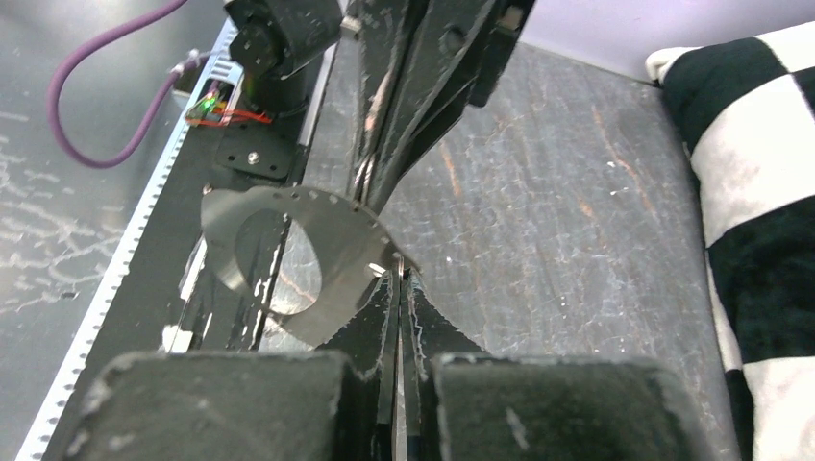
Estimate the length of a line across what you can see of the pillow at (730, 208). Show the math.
Actual span ~ 43.5 cm
Edge pixels: (730, 42), (730, 400)
Span in pixels = 400 - 42 = 358 px
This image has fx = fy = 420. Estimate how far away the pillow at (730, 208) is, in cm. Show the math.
Depth = focal length * actual span / span in pixels = 420 * 43.5 / 358 = 51.0 cm
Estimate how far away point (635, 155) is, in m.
0.57
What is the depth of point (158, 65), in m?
0.43
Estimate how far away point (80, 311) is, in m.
0.32
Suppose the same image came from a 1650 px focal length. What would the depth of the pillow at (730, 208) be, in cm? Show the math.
Depth = focal length * actual span / span in pixels = 1650 * 43.5 / 358 = 200.5 cm
